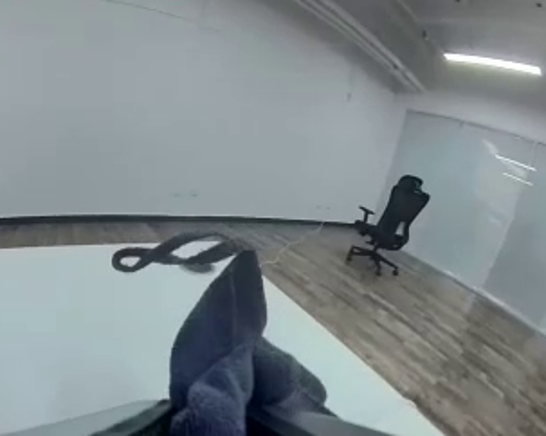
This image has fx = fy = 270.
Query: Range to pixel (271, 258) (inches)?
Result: I'd say 99.0 in.
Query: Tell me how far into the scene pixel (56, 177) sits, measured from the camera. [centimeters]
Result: Roughly 192.5 cm from the viewpoint.
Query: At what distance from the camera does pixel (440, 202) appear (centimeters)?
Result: Its depth is about 402.9 cm.
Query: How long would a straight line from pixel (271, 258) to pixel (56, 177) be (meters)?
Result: Best guess: 2.086 m.
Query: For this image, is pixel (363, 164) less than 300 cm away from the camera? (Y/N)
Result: N
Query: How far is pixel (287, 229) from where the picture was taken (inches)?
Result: 142.1 in from the camera.
